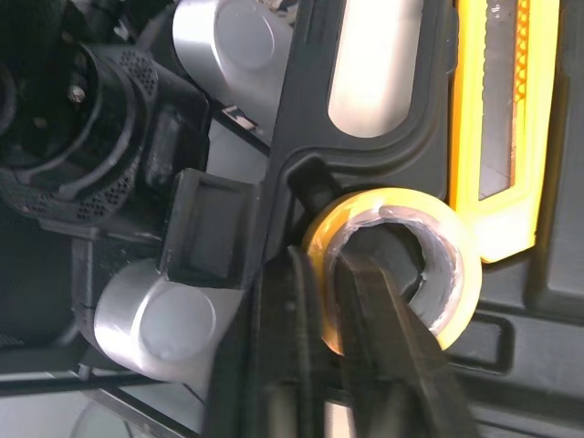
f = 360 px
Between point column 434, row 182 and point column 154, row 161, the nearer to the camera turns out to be point column 434, row 182.
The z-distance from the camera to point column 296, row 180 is 4.4 in.
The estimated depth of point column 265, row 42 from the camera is 11.9 in.
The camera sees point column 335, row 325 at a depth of 3.6 in.
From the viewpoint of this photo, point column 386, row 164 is 4.3 in away.
